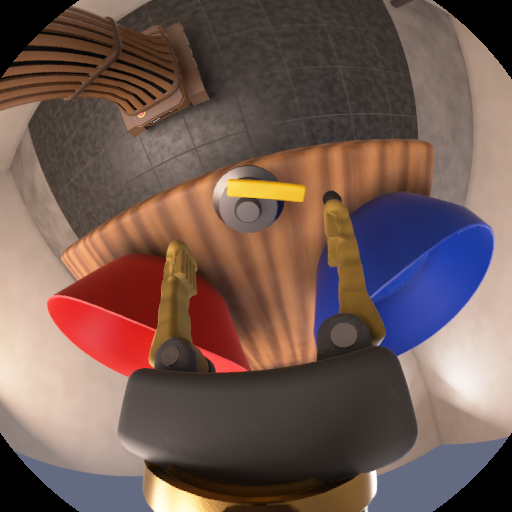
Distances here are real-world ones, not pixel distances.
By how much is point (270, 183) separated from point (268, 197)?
0.01 metres

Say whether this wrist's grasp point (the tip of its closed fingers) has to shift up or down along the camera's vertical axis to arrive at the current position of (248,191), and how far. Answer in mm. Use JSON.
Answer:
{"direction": "up", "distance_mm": 39}

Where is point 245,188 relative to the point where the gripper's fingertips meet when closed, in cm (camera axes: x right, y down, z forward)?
(-0.8, -4.1, 1.4)

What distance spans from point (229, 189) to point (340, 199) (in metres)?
0.09

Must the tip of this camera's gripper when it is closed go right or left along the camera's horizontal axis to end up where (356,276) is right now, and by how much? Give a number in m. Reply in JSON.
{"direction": "right", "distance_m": 0.043}

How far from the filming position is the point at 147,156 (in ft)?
2.89

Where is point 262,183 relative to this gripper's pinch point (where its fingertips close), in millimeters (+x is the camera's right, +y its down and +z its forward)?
(7, -44, 12)

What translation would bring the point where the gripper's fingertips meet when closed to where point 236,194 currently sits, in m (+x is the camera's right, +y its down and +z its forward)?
(-0.015, -0.037, 0.017)

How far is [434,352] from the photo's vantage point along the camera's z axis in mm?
1629

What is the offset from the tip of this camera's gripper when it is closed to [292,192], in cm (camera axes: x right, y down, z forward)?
(3.2, -3.9, 1.6)

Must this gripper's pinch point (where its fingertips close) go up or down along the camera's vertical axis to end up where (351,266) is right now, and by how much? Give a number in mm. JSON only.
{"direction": "down", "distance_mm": 20}

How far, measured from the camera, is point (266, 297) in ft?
1.27

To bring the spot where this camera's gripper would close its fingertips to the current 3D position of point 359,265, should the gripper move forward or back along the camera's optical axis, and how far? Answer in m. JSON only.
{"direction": "back", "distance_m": 0.061}

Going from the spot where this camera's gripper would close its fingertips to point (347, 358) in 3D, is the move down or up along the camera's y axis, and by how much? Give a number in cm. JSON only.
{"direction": "down", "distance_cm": 4.1}

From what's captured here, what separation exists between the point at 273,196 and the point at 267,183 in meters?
0.01

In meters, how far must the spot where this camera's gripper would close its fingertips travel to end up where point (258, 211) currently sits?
0.10

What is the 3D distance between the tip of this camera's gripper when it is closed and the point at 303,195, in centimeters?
5.9

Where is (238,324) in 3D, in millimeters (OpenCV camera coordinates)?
(-45, 175, 457)

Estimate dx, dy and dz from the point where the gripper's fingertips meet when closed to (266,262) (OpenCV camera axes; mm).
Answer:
(20, 27, 193)

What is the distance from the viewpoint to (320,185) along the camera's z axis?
241 mm
